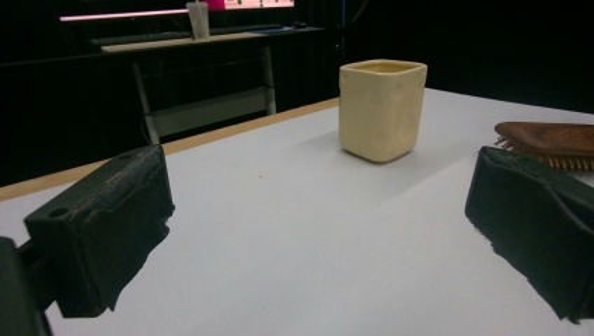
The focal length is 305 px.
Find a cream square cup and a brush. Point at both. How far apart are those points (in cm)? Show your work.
Cream square cup: pixel (383, 108), depth ≈ 33.9 cm
Brush: pixel (546, 137), depth ≈ 35.7 cm
Gap in the image plane ≈ 20.2 cm
Depth gap = 35.7 - 33.9 = 1.8 cm
Total distance = sqrt(gap in the image plane^2 + depth gap^2) = sqrt(20.2^2 + 1.8^2) = 20.3 cm
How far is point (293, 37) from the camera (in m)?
1.311
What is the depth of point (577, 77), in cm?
57.8
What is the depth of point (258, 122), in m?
0.596
